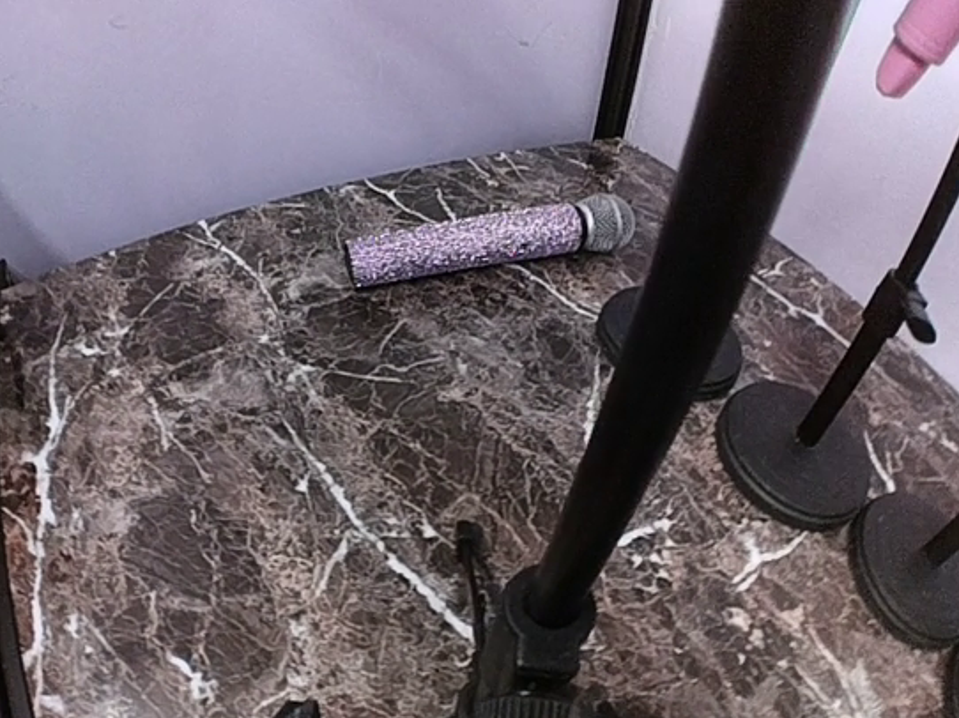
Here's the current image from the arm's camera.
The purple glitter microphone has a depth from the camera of 45.3 centimetres.
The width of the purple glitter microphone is 3.8 centimetres.
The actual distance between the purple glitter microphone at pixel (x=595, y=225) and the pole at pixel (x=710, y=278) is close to 43.4 centimetres.
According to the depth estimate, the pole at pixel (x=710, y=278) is 5.3 centimetres from the camera.
